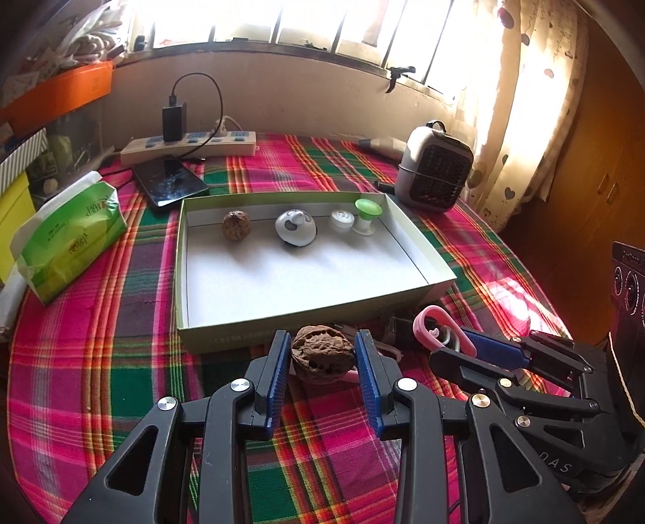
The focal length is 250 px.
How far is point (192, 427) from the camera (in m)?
0.062
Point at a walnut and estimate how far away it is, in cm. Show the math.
Location: (323, 355)
Edge pixels: (291, 356), (354, 353)
Apparent size = √((354 - 291)² + (356 - 353)²) = 63 px
Actual size ≈ 2.8 cm
Depth = focal length · actual size / apparent size = 250 · 2.8 / 63 = 11.1 cm
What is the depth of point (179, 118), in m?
0.302
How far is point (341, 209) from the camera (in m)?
0.289
